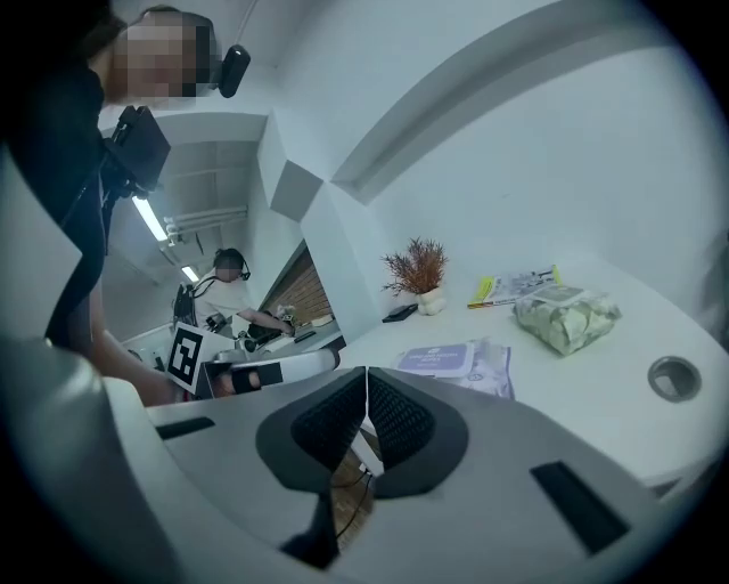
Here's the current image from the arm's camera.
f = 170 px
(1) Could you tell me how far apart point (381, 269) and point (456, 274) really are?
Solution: 13.4 in or so.
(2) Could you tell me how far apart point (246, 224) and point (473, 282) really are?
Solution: 140.9 in or so.
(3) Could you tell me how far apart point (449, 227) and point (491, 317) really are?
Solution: 15.5 in or so.
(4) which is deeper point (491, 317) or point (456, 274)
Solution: Point (456, 274) sits farther back.
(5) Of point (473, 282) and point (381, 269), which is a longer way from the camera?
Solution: The more distant is point (381, 269).
